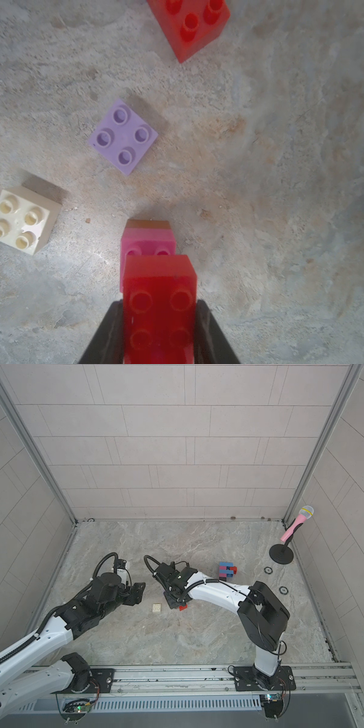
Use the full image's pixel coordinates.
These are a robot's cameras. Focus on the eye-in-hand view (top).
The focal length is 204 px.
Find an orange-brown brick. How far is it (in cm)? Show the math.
Position in the image: (147, 224)
Endpoints: (126, 223), (170, 225)
Size in the image = √((170 − 126)² + (225 − 223)²) = 44 px
Actual size ≈ 3.1 cm
Depth = focal length × actual size ÷ size in the image = 204 × 3.1 ÷ 44 = 14.4 cm
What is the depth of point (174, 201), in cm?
15.2
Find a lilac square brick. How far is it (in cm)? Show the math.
Position in the image: (124, 136)
Endpoints: (102, 120), (143, 155)
Size in the image = √((143 − 102)² + (155 − 120)²) = 54 px
Actual size ≈ 3.2 cm
Depth = focal length × actual size ÷ size in the image = 204 × 3.2 ÷ 54 = 12.1 cm
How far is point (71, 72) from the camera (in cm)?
13.7
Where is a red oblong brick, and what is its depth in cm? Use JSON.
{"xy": [159, 302], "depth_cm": 8.3}
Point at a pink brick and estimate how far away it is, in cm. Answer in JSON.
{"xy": [147, 243], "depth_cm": 12.2}
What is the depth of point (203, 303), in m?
0.091
